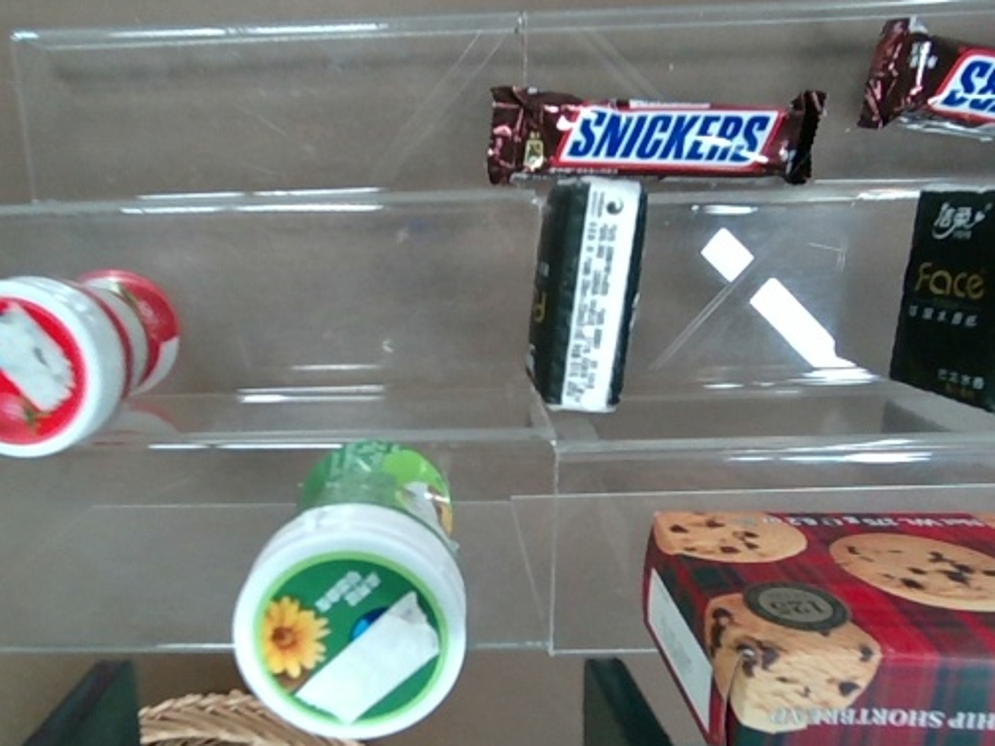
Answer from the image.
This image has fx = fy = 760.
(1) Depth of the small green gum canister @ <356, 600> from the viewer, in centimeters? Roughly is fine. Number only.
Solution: 17
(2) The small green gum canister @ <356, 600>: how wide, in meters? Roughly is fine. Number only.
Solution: 0.05
